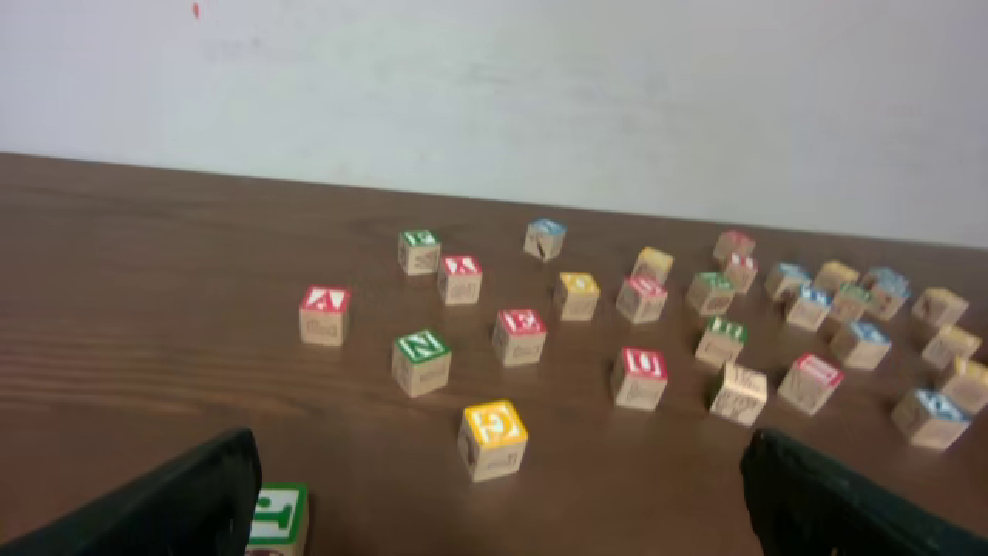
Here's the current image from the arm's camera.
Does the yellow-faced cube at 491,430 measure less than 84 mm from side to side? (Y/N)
Y
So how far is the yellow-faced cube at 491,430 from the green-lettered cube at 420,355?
Around 72 mm, point to point.
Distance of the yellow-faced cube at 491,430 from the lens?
Looks like 285 mm.
